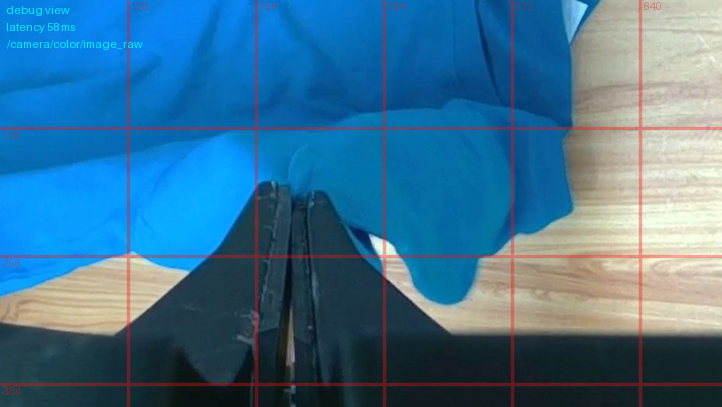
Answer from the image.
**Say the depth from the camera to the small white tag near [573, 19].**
37.6 cm.

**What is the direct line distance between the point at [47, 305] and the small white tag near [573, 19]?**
39.0 cm.

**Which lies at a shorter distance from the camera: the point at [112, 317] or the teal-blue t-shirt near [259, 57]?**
The teal-blue t-shirt near [259, 57].

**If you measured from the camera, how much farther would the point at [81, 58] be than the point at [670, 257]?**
6.2 cm.

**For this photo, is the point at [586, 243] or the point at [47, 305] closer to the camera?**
The point at [586, 243].

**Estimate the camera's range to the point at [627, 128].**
39.3 cm.

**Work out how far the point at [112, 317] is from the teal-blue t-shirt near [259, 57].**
21.1 cm.

